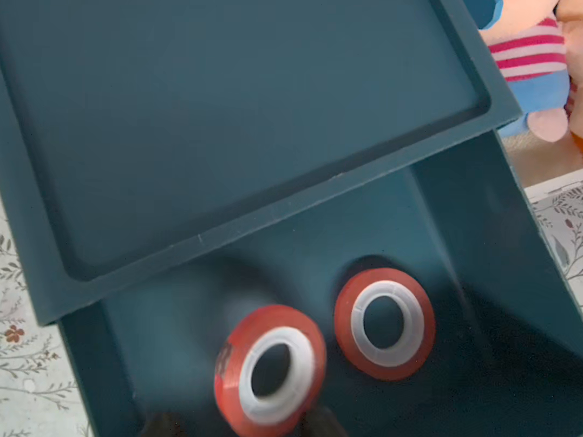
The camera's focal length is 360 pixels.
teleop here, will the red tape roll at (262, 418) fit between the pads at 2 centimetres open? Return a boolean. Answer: False
